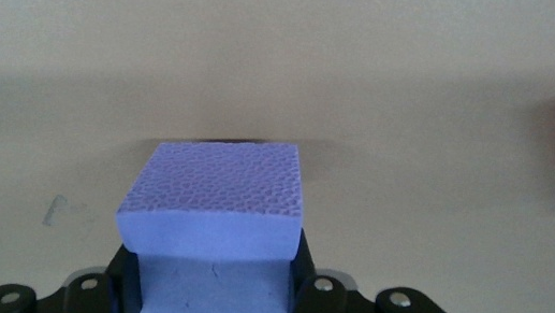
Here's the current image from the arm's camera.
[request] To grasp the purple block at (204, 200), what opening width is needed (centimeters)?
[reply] 5.6 cm
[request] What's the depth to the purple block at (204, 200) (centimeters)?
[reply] I'd estimate 13.1 cm.
